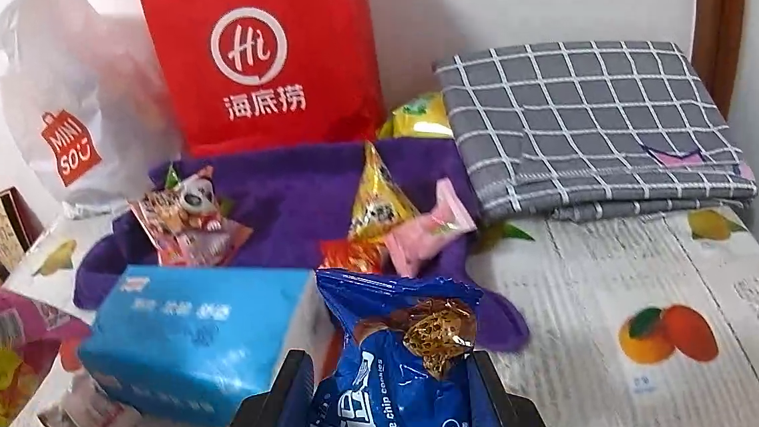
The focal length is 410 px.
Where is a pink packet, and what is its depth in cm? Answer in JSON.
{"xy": [418, 237], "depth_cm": 29.1}
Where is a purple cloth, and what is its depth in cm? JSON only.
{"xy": [296, 192], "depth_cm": 41.3}
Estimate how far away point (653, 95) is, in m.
0.382
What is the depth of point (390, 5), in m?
0.429
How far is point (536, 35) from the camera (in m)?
0.440
